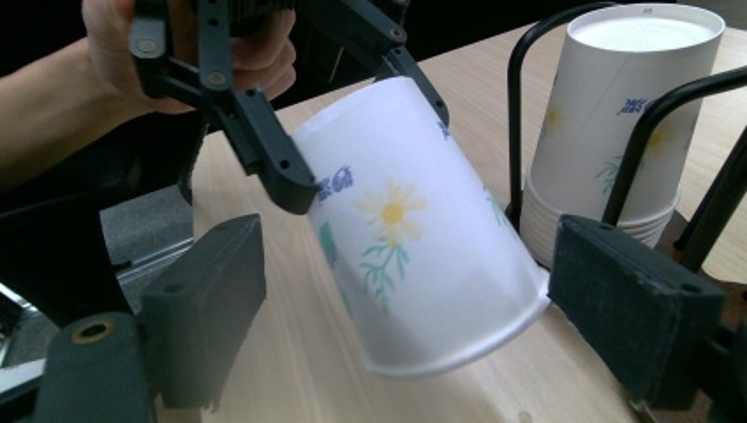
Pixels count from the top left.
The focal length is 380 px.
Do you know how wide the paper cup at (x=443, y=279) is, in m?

I'd say 0.055 meters.

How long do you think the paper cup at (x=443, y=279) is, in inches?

around 3.3 inches

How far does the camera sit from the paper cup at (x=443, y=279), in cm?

Looks like 10.8 centimeters.

